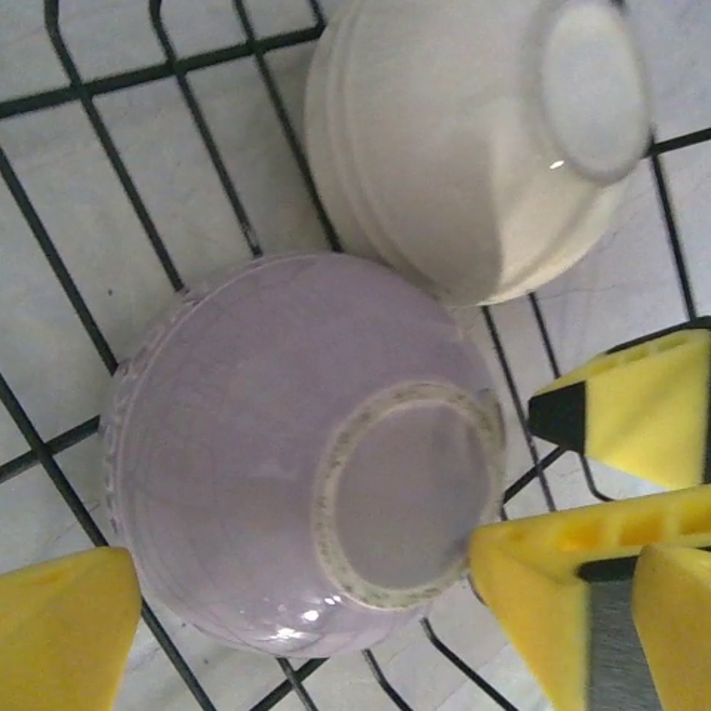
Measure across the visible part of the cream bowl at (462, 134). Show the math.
Real size ≈ 9.8 cm
Edge pixels: (307, 153), (645, 153)
Size in the image = 645 - 307 = 338 px
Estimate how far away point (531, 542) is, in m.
0.12
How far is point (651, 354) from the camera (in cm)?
18.8
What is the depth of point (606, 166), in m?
0.16
